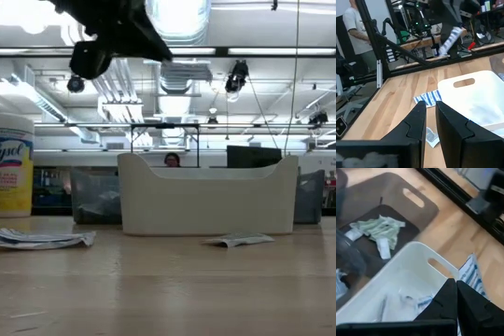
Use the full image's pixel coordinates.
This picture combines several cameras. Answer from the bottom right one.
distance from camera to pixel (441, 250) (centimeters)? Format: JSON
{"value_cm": 41.8}
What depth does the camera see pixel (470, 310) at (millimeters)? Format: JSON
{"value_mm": 68}
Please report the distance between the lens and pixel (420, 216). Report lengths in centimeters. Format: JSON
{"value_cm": 40.3}
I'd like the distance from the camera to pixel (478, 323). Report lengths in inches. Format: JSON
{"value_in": 2.3}
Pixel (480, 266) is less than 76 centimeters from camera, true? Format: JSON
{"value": true}
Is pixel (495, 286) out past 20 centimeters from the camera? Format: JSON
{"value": true}
